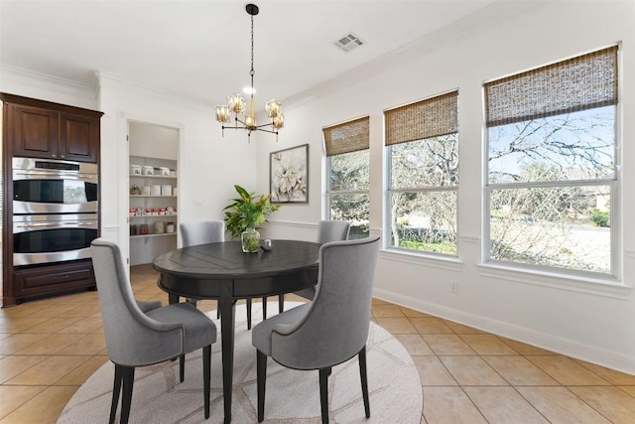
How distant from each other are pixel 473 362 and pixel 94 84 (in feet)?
18.5

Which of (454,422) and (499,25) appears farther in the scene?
(499,25)

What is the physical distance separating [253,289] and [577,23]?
305 cm

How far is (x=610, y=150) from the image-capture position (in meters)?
2.13

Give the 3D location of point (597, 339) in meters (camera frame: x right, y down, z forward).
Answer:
(2.09, 0.95, 2.13)

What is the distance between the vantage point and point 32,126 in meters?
3.40

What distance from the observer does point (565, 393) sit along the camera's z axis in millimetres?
1790

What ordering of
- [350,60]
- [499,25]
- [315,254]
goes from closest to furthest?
[315,254], [499,25], [350,60]

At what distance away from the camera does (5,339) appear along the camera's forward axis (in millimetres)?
2514

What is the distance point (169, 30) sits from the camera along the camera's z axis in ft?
9.46

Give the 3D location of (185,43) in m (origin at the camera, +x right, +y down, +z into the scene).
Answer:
(-1.44, -1.84, 3.12)

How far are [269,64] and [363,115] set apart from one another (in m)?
1.35

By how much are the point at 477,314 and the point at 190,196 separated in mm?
4351

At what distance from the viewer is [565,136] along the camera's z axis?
2.34 metres

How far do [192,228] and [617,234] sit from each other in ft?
11.4

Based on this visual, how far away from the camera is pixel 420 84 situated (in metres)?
3.16

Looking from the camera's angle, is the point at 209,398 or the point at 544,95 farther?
the point at 544,95

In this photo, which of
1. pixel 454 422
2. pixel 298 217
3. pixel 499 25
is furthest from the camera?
pixel 298 217

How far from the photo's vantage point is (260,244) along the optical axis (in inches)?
92.0

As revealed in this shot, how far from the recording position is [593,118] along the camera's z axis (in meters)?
2.20

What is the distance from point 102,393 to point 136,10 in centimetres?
308

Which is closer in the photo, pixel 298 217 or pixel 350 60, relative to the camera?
pixel 350 60

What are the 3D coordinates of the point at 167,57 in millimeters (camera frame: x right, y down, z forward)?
(-1795, -1848, 3418)
